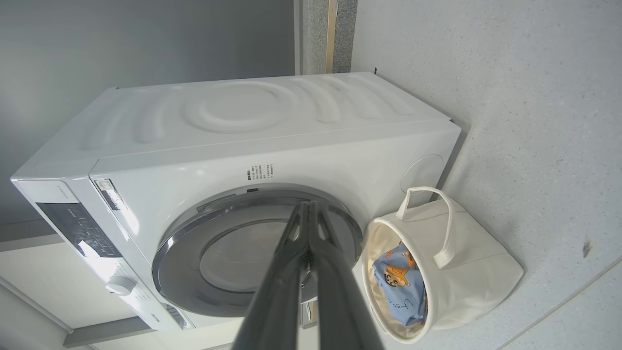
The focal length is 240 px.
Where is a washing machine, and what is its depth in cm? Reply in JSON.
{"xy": [167, 181], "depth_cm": 40.4}
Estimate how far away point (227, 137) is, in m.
0.454
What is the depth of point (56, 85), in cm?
83.1
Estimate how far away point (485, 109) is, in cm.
48.4
